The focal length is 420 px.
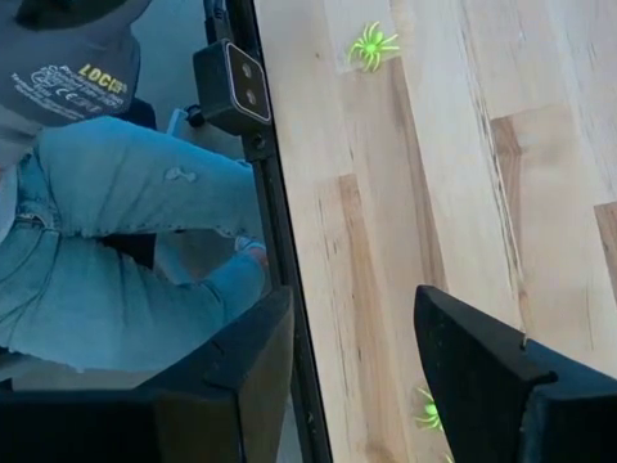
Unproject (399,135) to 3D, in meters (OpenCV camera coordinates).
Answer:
(0.059, -0.062, 0.270)

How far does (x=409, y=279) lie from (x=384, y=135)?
0.312 ft

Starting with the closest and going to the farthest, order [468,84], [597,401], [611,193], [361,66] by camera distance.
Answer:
[597,401] → [611,193] → [468,84] → [361,66]

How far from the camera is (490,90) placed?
252 mm

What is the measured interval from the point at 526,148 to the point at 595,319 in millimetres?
106

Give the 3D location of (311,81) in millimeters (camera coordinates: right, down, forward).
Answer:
(2, -105, 292)

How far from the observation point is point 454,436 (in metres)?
0.08

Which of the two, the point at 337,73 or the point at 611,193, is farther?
the point at 337,73

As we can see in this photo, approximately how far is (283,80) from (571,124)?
0.19 m

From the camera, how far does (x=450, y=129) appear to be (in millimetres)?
260

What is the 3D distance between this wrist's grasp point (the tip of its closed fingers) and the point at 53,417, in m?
0.08

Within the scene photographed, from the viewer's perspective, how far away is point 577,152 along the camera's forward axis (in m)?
0.24

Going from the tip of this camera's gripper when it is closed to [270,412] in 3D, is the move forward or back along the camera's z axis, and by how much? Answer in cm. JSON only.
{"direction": "back", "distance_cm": 3.1}

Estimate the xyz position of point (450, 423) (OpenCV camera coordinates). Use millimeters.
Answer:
(29, 39, 84)

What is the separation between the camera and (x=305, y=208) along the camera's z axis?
291mm

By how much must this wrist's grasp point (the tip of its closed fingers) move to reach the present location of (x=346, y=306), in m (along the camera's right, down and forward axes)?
(0.012, 0.032, 0.170)

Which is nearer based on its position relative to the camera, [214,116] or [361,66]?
[214,116]

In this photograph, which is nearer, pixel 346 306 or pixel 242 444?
pixel 242 444

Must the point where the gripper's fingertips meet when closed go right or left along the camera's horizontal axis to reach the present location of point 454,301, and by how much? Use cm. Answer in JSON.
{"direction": "right", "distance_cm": 2.0}

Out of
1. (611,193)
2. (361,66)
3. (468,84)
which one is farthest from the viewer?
(361,66)

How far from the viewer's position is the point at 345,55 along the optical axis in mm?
284

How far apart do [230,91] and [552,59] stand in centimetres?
19.2

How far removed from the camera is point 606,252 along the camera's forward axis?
0.23m

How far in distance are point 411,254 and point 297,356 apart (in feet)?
0.35

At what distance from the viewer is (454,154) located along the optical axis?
259 mm

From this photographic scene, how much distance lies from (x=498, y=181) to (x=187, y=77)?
3.880 feet

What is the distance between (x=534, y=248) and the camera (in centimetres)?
24.2
